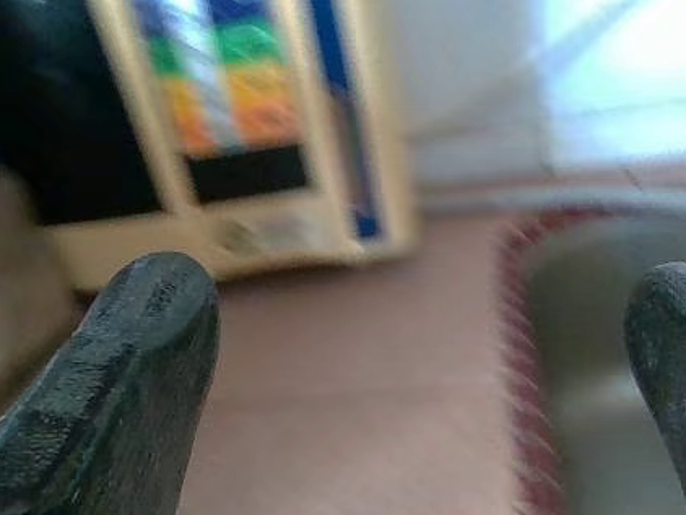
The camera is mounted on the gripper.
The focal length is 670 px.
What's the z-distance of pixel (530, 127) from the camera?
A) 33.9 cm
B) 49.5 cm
B

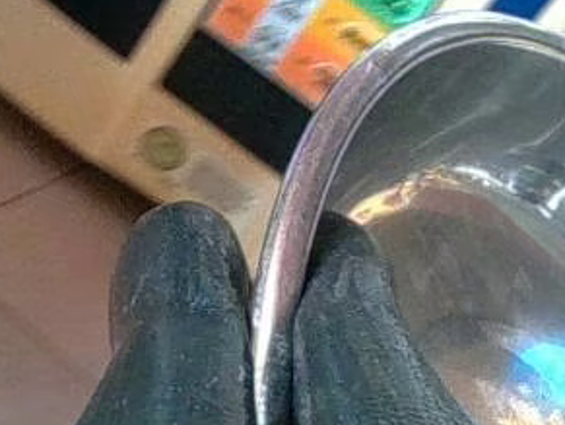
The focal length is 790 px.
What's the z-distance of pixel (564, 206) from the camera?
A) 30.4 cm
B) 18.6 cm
B

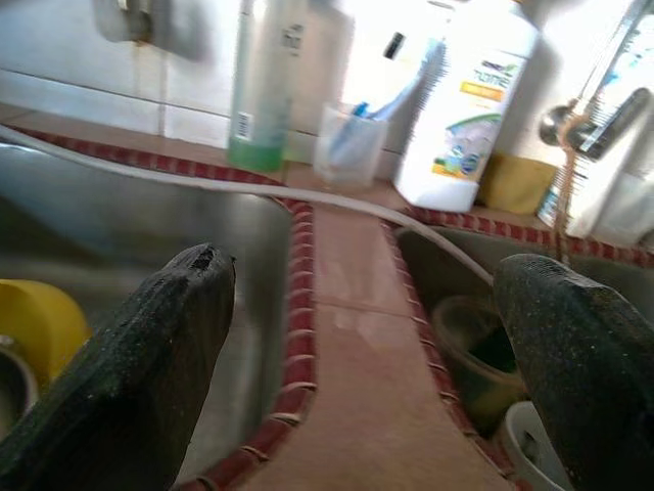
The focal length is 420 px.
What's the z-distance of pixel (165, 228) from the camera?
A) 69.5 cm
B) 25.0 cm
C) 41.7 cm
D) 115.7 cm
C

